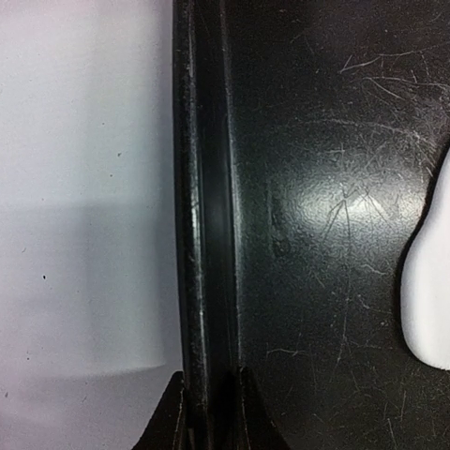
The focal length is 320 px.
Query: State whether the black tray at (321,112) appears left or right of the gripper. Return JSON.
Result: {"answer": "right"}
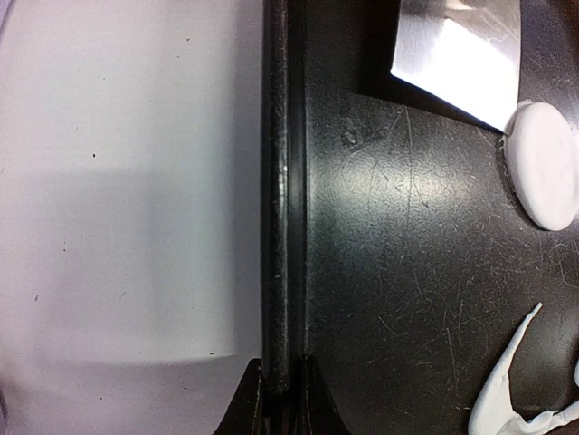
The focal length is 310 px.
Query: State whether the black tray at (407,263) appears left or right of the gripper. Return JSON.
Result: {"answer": "right"}
